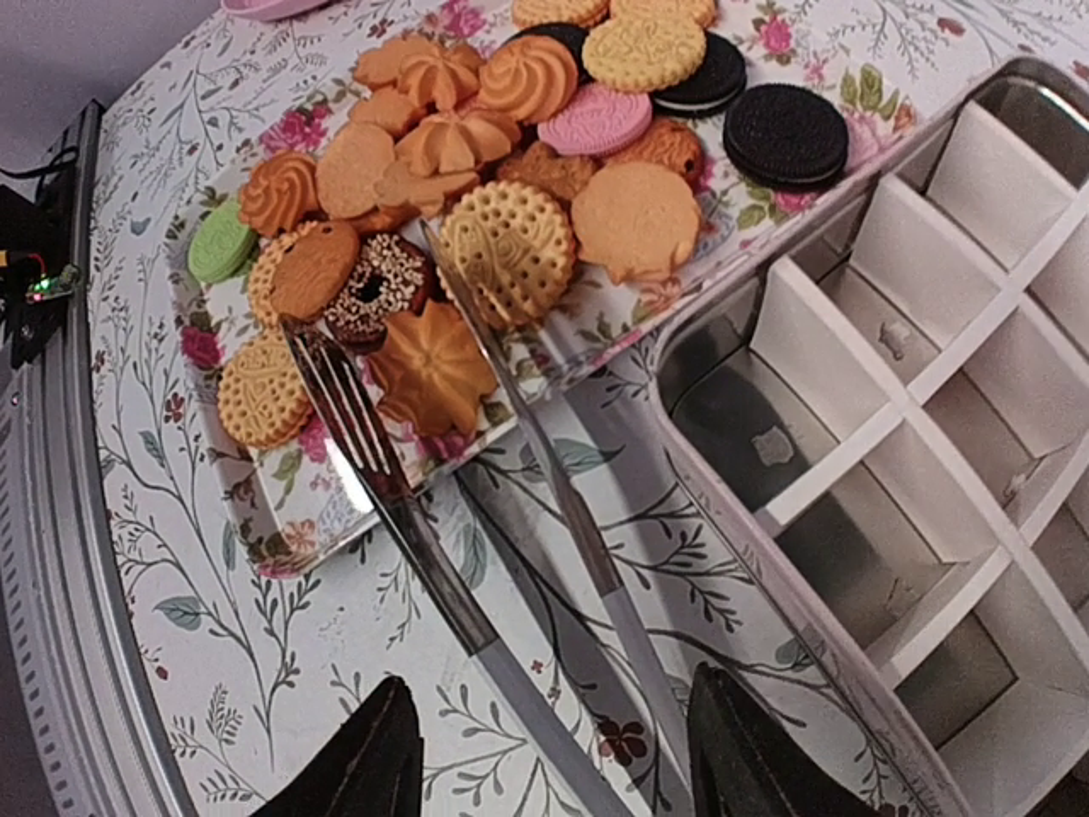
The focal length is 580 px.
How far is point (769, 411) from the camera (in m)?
0.161
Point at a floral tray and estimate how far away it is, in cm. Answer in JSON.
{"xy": [293, 511], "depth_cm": 19.6}
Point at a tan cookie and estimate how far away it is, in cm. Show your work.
Location: (637, 217)
Edge pixels: (572, 222), (700, 222)
Apparent size = 700 − 572 = 128 px
Actual size ≈ 4.0 cm
Depth = focal length × actual size ÷ apparent size = 580 × 4.0 ÷ 128 = 18.1 cm
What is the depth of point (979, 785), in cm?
10.5
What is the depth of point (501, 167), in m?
0.192
